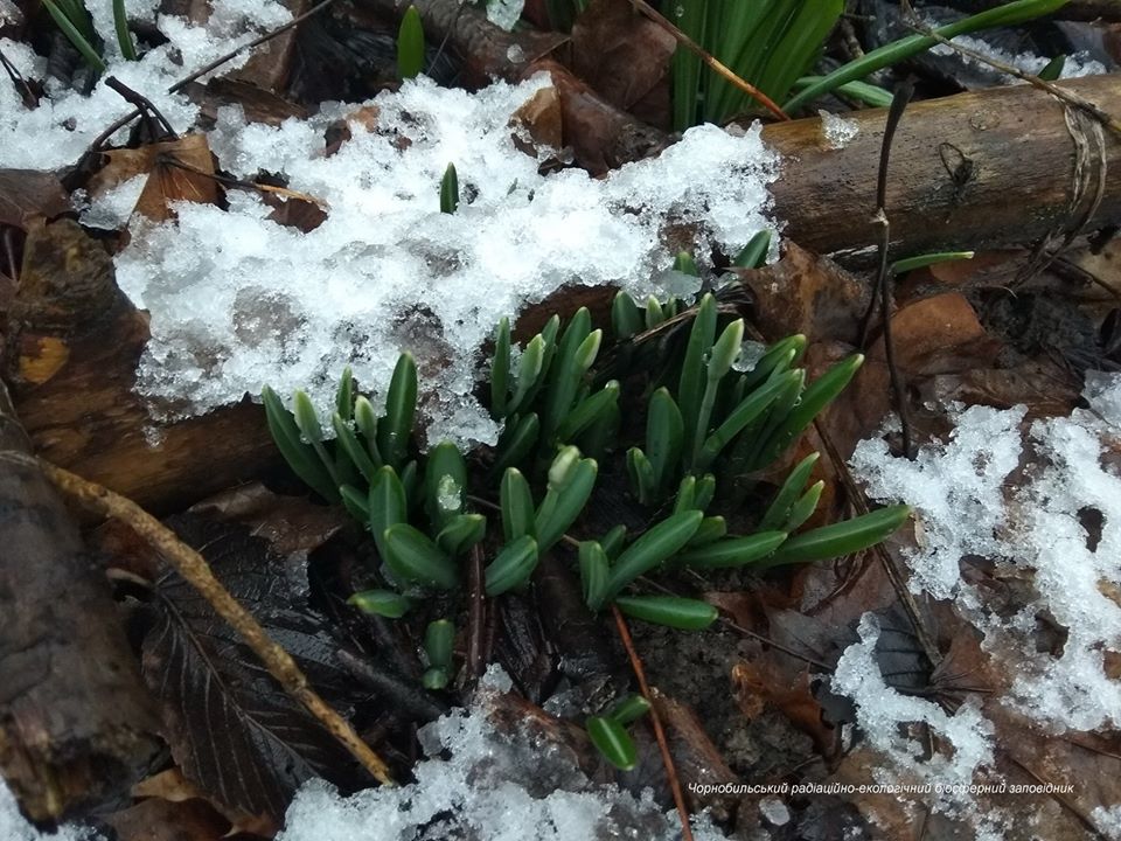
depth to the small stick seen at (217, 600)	335 millimetres
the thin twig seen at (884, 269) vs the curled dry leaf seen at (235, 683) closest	The curled dry leaf
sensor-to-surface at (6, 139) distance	419 millimetres
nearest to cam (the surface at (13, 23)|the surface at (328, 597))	The surface at (328, 597)
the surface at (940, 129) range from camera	428 millimetres
